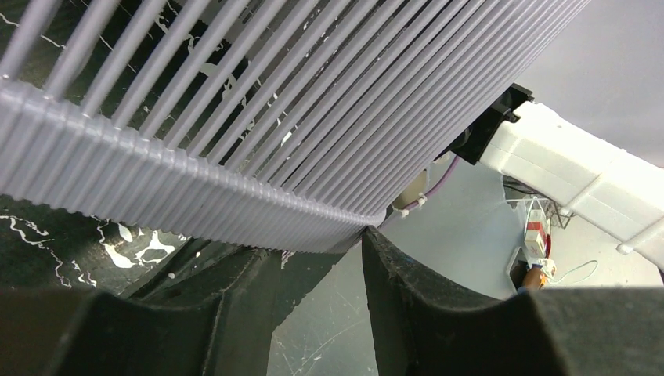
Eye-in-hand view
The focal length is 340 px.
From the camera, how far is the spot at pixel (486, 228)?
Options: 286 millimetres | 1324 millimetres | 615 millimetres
615 millimetres
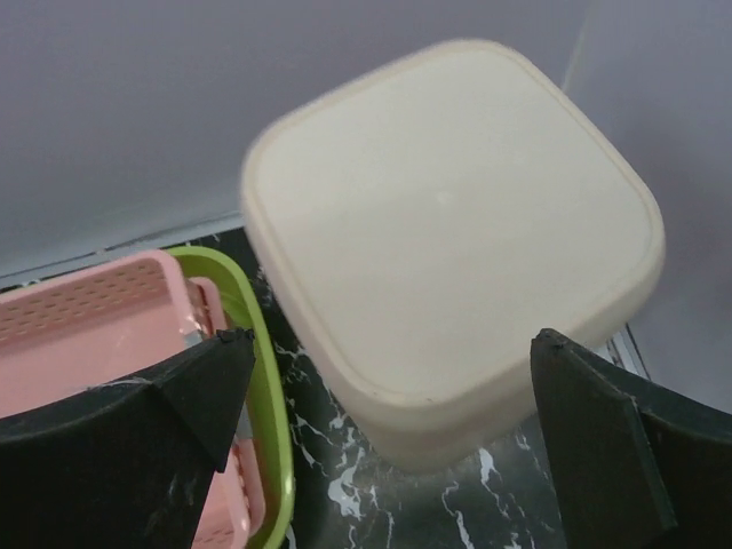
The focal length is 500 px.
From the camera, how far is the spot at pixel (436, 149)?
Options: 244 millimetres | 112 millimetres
244 millimetres
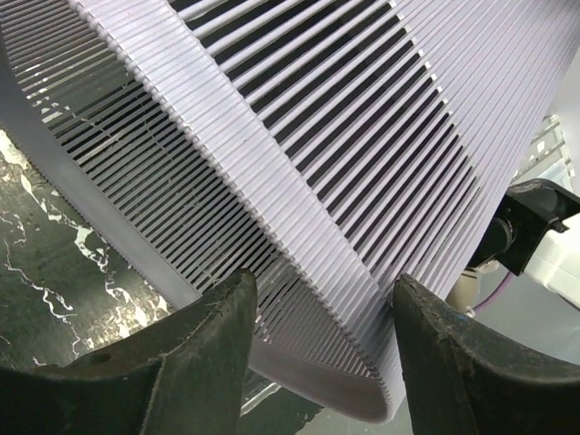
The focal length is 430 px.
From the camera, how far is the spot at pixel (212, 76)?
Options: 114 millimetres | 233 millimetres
114 millimetres
